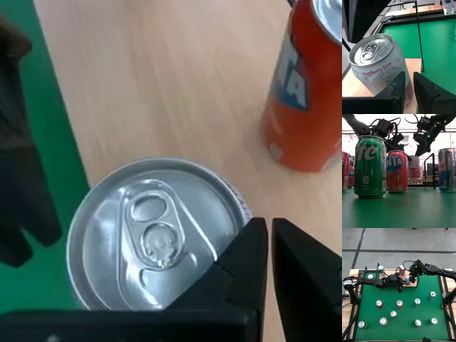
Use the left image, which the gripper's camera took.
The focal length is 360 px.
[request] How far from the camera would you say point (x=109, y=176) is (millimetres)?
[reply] 119 millimetres
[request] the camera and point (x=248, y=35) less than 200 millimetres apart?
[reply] no
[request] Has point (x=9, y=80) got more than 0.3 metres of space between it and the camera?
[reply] no
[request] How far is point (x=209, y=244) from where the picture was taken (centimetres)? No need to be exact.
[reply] 11 centimetres
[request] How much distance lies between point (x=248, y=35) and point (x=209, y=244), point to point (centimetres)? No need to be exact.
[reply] 23 centimetres
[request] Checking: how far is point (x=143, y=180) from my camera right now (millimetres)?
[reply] 118 millimetres
